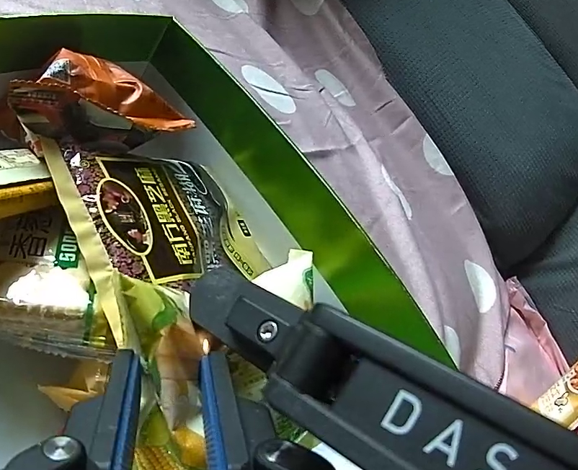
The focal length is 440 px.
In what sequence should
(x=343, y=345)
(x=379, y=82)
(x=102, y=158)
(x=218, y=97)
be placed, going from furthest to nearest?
(x=379, y=82) → (x=218, y=97) → (x=102, y=158) → (x=343, y=345)

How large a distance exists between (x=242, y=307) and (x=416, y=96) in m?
0.614

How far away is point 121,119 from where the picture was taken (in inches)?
6.49

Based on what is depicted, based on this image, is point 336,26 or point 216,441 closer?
point 216,441

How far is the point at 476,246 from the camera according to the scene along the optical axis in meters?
0.578

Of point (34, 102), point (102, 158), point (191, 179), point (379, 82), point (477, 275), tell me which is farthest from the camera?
point (379, 82)

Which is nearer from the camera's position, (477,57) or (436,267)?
(436,267)

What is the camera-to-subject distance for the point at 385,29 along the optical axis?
64.1 cm

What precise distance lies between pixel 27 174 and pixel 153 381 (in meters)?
0.081

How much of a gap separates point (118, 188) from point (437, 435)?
13.7 cm

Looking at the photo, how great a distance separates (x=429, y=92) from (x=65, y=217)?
61.3 cm

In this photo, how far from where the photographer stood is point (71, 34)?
18.5cm

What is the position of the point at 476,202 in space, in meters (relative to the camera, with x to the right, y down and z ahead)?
(0.292, -0.050, 0.639)

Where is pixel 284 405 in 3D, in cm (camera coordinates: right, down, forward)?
(0.0, 2.7, 6.8)

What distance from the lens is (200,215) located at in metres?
0.187

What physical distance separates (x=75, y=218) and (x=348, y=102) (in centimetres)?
50.5

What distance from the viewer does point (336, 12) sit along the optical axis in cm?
63.0

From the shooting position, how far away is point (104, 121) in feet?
0.530

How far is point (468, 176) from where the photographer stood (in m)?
0.633

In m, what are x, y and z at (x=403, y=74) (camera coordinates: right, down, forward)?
(0.186, -0.242, 0.638)

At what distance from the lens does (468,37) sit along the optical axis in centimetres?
64.3

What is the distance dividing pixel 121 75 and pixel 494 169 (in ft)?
1.982

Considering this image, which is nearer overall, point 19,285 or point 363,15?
point 19,285
